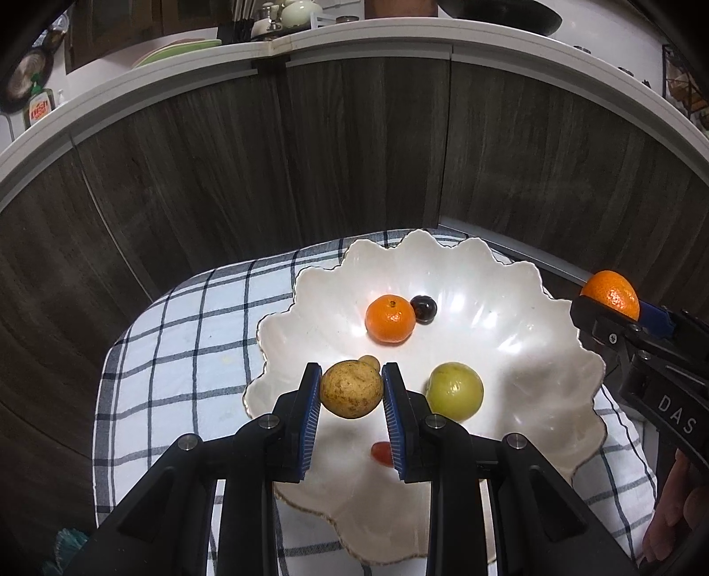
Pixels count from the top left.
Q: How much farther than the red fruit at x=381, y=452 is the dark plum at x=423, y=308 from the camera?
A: approximately 8.1 cm
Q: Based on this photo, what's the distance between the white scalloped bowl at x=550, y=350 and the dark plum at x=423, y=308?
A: approximately 13.5 cm
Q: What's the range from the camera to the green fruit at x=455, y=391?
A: approximately 17.5 cm
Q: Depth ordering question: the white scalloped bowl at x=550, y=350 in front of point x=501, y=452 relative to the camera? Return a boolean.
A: false
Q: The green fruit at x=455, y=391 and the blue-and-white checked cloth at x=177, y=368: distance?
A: approximately 27.3 cm
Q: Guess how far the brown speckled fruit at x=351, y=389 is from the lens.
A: approximately 10.2 cm
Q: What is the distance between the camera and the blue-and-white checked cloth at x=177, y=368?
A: approximately 24.8 cm
